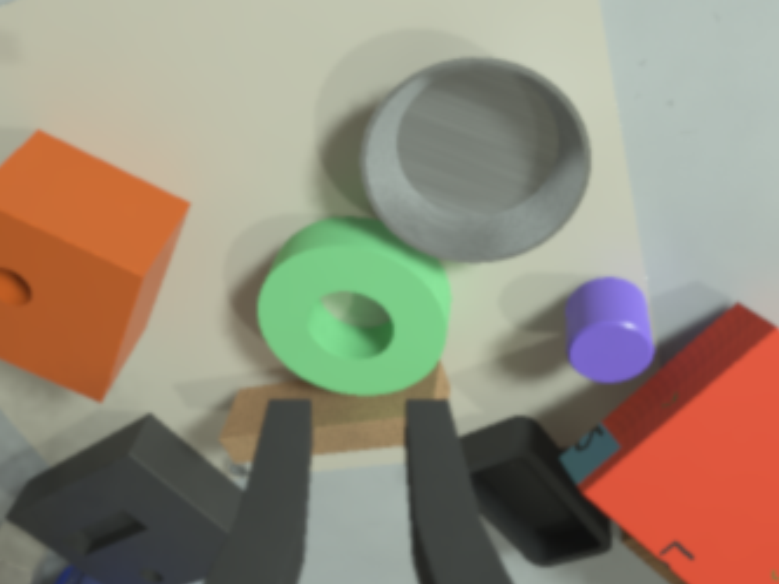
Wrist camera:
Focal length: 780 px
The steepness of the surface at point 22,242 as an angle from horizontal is 0 deg.
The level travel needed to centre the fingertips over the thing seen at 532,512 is 18.7 cm.
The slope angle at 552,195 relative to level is 61 deg.
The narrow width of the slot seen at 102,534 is 1.7 cm.
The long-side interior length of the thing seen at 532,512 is 6.6 cm.
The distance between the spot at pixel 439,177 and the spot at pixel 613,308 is 7.1 cm.
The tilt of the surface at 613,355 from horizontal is 0 deg.
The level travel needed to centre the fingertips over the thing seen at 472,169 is 2.5 cm.
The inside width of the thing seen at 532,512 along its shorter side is 3.1 cm.
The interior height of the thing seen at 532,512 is 1.4 cm.
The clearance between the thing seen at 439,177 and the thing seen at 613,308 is 3.1 cm.
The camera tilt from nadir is 38 deg.
